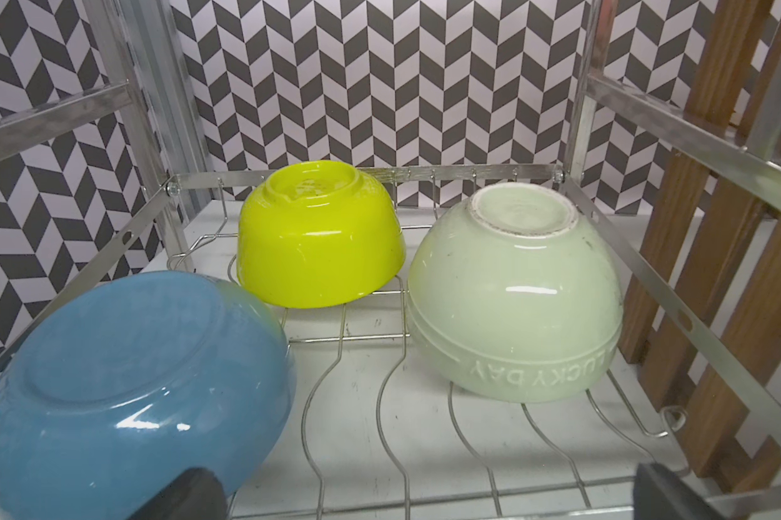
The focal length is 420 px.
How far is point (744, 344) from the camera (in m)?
0.18
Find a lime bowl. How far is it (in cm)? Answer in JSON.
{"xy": [317, 240], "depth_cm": 25.3}
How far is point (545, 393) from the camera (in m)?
0.20
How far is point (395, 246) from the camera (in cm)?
28.6
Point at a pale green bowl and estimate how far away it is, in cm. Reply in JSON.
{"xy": [515, 292], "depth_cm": 19.1}
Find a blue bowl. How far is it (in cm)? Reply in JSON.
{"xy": [131, 395], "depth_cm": 15.4}
